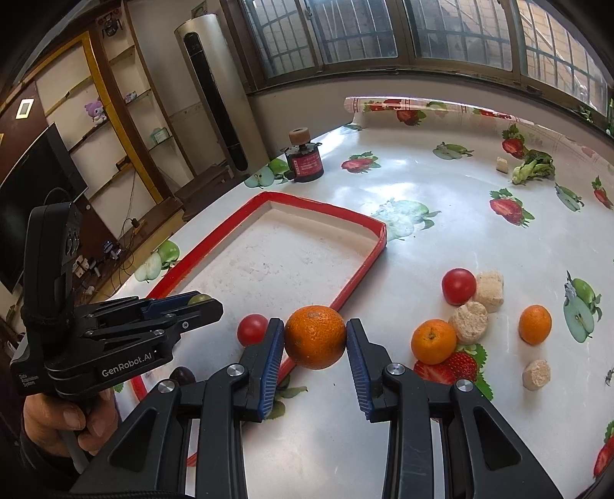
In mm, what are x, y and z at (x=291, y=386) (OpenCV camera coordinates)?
(-18, 102, 178)

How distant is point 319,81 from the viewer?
1.24 metres

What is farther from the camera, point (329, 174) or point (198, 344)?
point (329, 174)

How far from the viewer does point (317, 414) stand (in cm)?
15.8

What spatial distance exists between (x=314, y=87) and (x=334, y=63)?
0.23m

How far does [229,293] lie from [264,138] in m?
2.15

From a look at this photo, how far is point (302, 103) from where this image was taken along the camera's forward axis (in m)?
1.46

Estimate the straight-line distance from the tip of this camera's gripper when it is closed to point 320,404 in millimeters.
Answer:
81

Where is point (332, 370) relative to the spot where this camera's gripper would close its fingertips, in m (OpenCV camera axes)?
(0.015, 0.051, 0.050)

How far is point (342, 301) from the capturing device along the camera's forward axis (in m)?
0.20

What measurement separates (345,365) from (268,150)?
229.4 cm

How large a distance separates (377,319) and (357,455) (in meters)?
0.12

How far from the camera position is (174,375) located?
176mm

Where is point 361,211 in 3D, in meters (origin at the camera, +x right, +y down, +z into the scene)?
(0.065, -0.071, 0.306)

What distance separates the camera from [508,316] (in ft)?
0.53

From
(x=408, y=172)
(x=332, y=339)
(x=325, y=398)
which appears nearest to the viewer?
(x=332, y=339)

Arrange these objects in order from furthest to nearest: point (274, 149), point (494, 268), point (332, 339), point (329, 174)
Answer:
1. point (274, 149)
2. point (329, 174)
3. point (494, 268)
4. point (332, 339)

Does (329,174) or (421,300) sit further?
(329,174)

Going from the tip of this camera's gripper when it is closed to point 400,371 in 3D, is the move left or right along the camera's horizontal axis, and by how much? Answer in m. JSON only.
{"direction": "right", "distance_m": 0.030}

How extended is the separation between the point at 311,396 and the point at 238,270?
6.91 inches

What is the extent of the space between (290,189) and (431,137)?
1.125ft

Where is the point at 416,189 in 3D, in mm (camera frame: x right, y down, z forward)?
(153, -111, 312)

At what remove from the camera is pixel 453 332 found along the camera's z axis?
5.80 inches

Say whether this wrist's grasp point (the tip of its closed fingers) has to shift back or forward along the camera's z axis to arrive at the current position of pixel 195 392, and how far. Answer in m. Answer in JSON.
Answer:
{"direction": "back", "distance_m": 0.063}

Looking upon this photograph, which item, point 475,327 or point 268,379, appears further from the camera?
point 475,327

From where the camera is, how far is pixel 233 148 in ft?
5.58

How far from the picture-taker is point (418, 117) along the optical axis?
447mm
